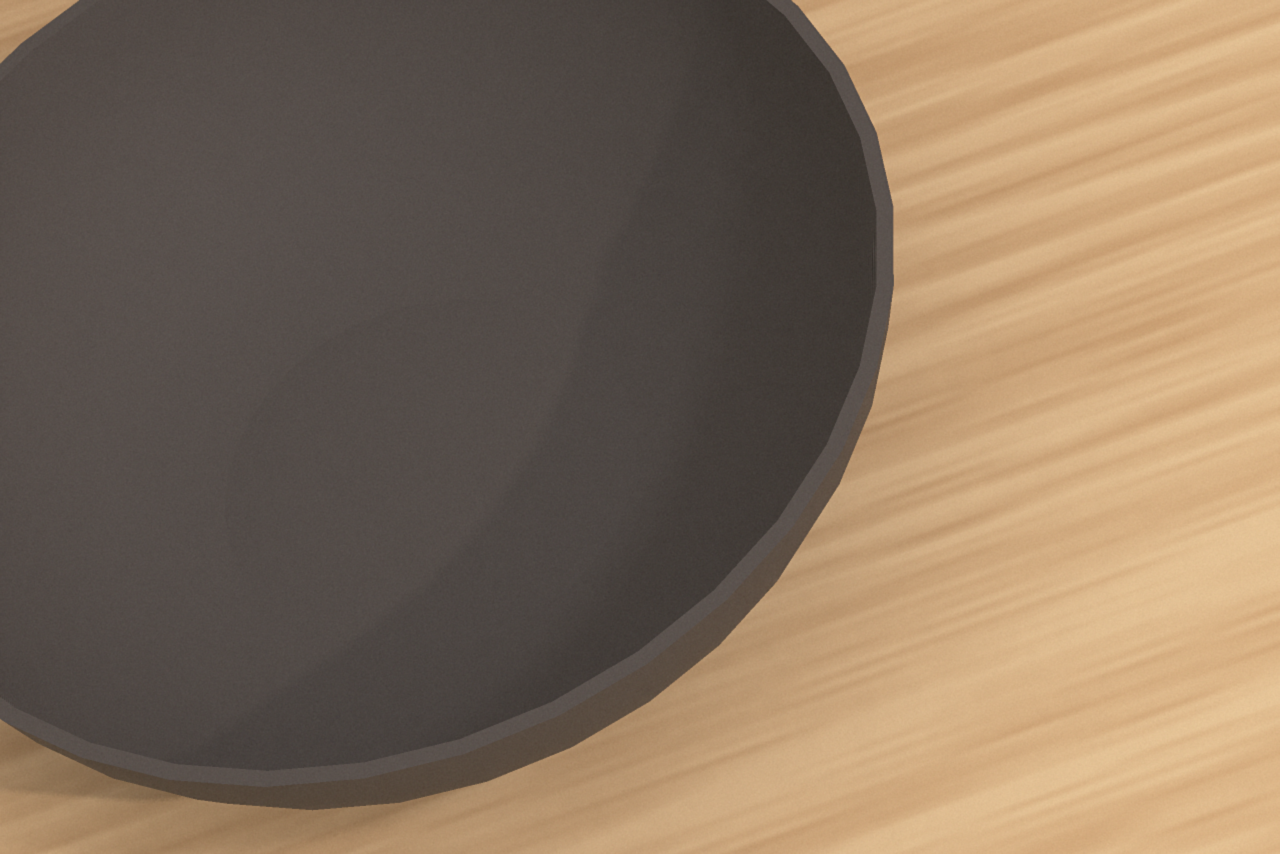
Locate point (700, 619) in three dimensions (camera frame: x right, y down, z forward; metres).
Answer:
(0.010, 0.031, 0.759)

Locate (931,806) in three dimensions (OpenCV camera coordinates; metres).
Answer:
(0.050, 0.065, 0.797)

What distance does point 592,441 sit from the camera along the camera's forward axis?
0.85 metres

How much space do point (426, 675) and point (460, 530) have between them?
0.03 metres

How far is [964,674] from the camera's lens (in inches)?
31.89

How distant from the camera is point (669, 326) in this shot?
85.8 centimetres

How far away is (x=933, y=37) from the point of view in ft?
2.92

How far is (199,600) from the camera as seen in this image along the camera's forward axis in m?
0.85

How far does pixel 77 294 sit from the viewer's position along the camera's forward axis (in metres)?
0.87

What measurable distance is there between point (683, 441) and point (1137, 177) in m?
0.10

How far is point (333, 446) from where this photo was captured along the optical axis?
2.828ft

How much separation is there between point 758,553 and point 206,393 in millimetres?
151

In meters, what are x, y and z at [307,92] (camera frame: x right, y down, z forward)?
(-0.063, -0.063, 0.882)

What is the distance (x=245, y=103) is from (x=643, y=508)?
0.12m

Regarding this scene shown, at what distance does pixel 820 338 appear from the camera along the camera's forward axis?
82.6 centimetres

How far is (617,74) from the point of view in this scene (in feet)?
2.84

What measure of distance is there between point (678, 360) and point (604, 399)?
0.01 m

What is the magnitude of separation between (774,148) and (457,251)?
71mm

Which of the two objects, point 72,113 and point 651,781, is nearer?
point 651,781
